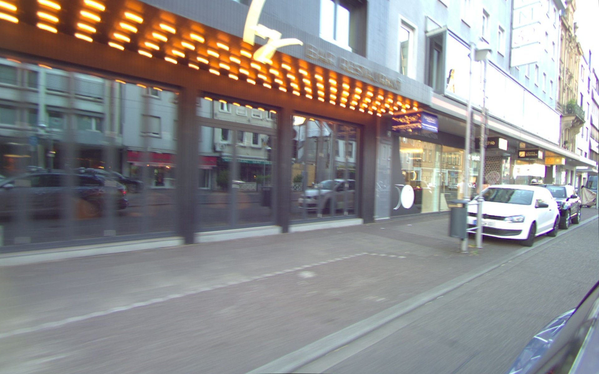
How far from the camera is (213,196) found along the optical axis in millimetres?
8116

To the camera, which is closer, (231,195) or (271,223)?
(231,195)

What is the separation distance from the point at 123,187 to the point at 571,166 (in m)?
39.8

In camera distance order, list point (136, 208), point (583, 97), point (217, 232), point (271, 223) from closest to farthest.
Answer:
point (136, 208) → point (217, 232) → point (271, 223) → point (583, 97)

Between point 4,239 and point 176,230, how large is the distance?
98.8 inches

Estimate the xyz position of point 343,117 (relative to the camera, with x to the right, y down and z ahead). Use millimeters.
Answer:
(1408, -1849, 9029)

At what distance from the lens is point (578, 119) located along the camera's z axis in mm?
29621

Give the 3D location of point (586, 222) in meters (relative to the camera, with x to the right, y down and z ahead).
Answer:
(11.83, 1.53, 12.58)

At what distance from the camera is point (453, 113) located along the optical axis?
32.2 ft

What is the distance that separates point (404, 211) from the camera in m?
11.3

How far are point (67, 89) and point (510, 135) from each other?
16286mm

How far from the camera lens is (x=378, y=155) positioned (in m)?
10.1

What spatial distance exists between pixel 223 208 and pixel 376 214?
16.6 ft

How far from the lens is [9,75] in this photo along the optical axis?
4746 millimetres

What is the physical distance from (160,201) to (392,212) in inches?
301

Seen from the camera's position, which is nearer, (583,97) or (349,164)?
(349,164)

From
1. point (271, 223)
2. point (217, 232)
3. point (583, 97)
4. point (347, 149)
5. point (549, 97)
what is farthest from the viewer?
point (583, 97)

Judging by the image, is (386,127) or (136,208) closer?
(136,208)

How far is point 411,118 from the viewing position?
9.39 meters

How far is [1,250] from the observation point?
14.8 ft

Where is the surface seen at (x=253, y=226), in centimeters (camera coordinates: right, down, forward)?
(-100, 98, 730)

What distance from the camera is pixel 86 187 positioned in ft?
33.3

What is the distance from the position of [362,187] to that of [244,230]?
4.41m
